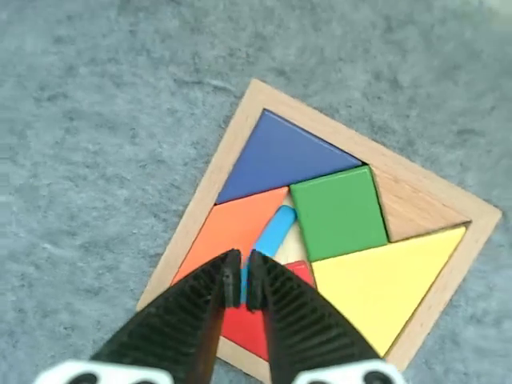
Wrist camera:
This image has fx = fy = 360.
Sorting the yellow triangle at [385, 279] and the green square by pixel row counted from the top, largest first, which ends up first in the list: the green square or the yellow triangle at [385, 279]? the yellow triangle
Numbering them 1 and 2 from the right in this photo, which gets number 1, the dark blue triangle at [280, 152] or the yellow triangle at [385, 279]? the yellow triangle
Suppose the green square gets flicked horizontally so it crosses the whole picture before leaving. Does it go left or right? left
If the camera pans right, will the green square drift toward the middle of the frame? yes
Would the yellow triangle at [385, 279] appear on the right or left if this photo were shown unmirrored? right
